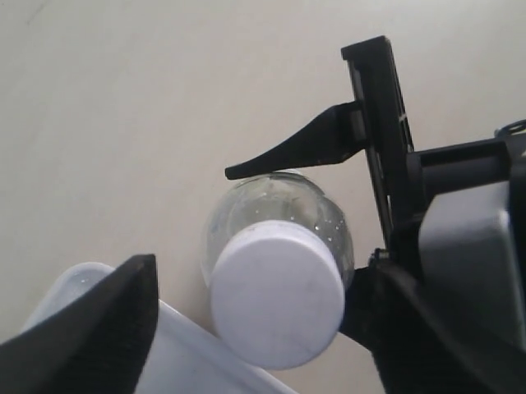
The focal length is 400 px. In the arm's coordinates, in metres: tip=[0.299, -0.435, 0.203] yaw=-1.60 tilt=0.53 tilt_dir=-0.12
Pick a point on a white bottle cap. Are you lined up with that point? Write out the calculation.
White bottle cap: at (277, 292)
Going straight down, the gripper lands at: (267, 286)
Offset right in the picture ≈ 0.003 m
Offset up in the picture ≈ -0.001 m
Picture right, in the arm's axes = (cos(yaw), sin(yaw)) = (cos(-1.60), sin(-1.60)) = (-0.029, -1.000)
Picture up, in the arm's axes = (-sin(yaw), cos(yaw)) = (1.000, -0.029)
Move = offset right · picture right + offset up · picture up = 0.003 · (-0.029, -1.000) + (-0.001) · (1.000, -0.029) = (-0.001, -0.003) m
Target = tip + move = (0.299, -0.435) + (-0.001, -0.003) = (0.298, -0.438) m
Distance to move = √((-0.001)² + (-0.003)²) = 0.003 m
Lined up (within 0.02 m)? 0.003 < 0.02, so yes
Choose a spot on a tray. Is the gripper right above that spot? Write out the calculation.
Tray: at (78, 278)
Going straight down, the gripper lands at: (267, 286)
Offset right in the picture ≈ -0.139 m
Offset up in the picture ≈ -0.013 m
Picture right, in the arm's axes = (cos(yaw), sin(yaw)) = (cos(-1.60), sin(-1.60)) = (-0.029, -1.000)
Picture up, in the arm's axes = (-sin(yaw), cos(yaw)) = (1.000, -0.029)
Move = offset right · picture right + offset up · picture up = -0.139 · (-0.029, -1.000) + (-0.013) · (1.000, -0.029) = (-0.009, 0.139) m
Target = tip + move = (0.299, -0.435) + (-0.009, 0.139) = (0.290, -0.296) m
Distance to move = √((-0.009)² + 0.139²) = 0.139 m
Lined up (within 0.02 m)? 0.139 ≥ 0.02, so no
